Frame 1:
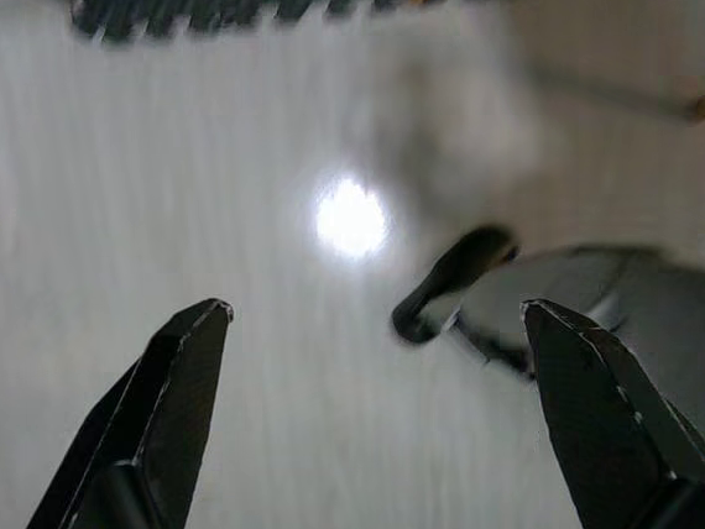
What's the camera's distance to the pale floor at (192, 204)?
It's 22.8 inches away.

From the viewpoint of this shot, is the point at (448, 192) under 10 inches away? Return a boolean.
false

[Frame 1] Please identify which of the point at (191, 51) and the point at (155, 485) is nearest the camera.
The point at (155, 485) sits closer.

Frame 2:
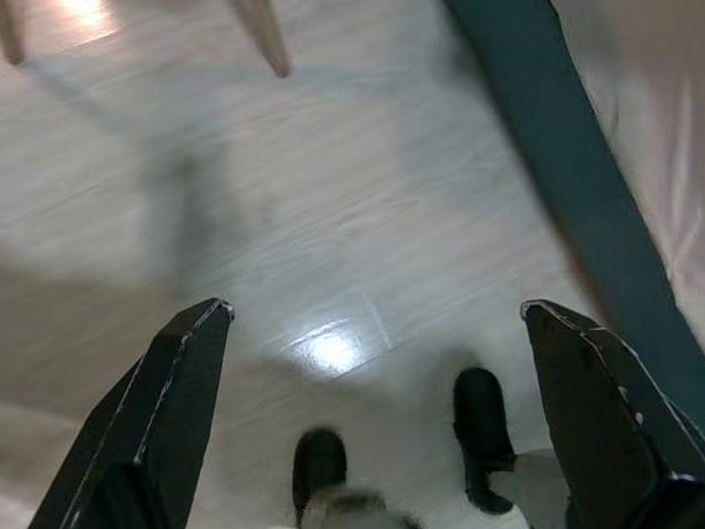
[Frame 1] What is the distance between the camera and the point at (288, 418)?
Close to 24.0 inches.

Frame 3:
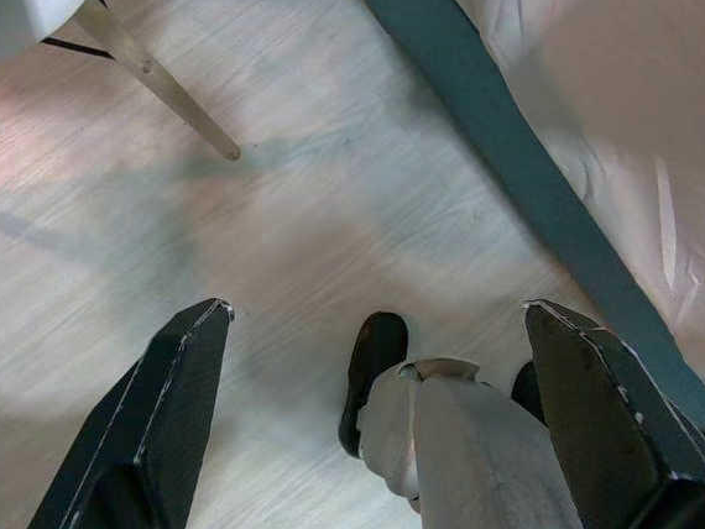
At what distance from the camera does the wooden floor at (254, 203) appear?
Somewhere near 26.2 inches.

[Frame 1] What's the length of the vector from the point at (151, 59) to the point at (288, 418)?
approx 17.7 inches

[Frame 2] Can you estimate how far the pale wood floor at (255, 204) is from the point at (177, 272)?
Estimated: 5.5 inches.

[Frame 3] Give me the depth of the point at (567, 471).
Around 3.6 inches.

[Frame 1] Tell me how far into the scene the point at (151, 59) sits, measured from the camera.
About 22.3 inches from the camera.

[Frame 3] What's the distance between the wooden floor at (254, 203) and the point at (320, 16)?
Straight line: 10.8 inches.

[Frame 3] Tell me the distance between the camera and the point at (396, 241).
I'd estimate 26.6 inches.

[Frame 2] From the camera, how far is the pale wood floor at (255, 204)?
It's about 27.2 inches away.

